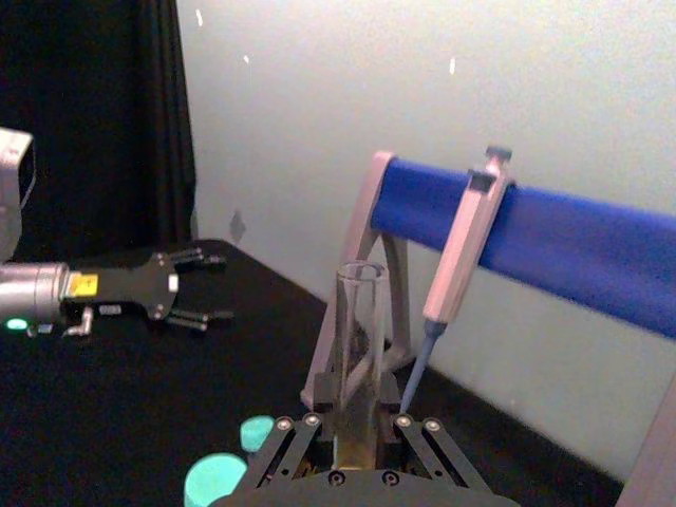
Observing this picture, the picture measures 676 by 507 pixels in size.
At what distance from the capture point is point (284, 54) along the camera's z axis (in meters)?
0.65

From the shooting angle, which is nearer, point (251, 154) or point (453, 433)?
point (453, 433)

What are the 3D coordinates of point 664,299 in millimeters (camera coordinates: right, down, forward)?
(191, 26, 239)

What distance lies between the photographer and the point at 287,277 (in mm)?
771

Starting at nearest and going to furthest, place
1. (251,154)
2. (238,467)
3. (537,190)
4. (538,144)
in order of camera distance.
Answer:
(238,467), (537,190), (538,144), (251,154)

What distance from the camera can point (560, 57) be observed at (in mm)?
364

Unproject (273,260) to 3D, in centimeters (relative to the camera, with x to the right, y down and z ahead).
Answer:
(-12.0, 1.3, 80.2)

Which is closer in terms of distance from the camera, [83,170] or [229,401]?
[229,401]

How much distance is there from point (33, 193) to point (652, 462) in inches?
40.50

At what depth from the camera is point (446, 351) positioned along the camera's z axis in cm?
51.9

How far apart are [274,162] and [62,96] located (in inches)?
18.77

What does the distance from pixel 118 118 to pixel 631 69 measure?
36.62 inches

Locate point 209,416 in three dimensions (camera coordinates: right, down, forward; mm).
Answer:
(-130, 169, 429)

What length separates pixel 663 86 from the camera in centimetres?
31.5

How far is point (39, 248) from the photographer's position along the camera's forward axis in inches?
34.53

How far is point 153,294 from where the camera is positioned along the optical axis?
39.7cm

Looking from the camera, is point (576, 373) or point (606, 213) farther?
point (576, 373)

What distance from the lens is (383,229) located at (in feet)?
1.31

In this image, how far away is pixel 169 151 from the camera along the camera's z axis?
95.7 centimetres

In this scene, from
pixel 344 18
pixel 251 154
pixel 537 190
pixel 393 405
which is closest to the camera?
pixel 393 405

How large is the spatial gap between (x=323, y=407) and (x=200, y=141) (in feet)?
2.98

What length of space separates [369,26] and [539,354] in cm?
43.3

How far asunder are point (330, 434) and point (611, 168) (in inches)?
13.69
